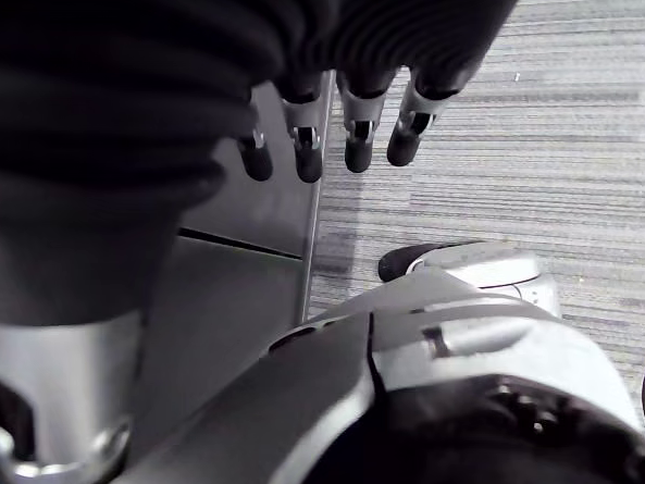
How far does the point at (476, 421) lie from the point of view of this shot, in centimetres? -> 8.3 centimetres.
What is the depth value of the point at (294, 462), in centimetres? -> 7.2 centimetres.
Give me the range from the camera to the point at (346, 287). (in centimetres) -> 64.7 centimetres.
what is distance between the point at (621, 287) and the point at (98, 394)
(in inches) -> 28.4 inches.
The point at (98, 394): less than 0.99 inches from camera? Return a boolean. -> False
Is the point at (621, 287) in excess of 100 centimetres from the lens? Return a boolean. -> False
